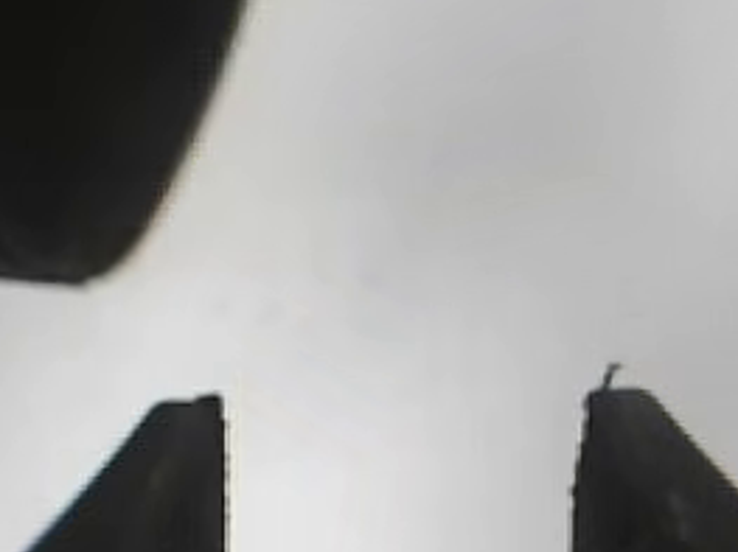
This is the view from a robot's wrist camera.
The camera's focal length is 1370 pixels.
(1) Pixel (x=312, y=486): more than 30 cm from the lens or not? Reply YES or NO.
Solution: YES
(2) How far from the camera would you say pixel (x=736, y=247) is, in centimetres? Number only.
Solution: 35.2
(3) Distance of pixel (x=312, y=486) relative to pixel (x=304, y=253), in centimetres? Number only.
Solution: 6.0
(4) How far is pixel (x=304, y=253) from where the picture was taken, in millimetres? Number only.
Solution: 356
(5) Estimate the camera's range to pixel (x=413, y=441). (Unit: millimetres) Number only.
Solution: 356
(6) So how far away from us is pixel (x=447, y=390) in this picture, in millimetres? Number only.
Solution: 355
